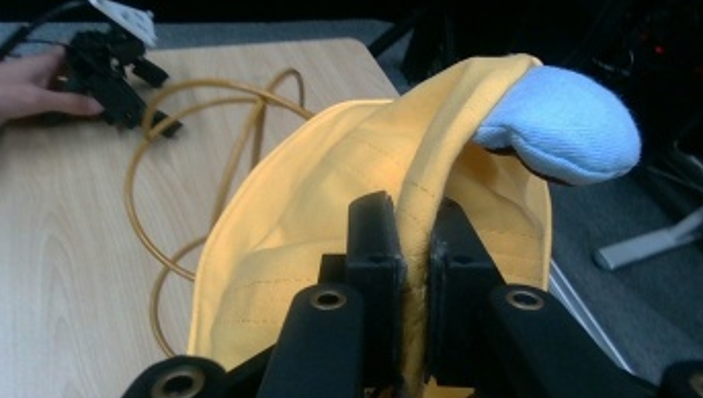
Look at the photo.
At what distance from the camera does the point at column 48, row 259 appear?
0.415 meters.

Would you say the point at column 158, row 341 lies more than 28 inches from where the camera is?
No.

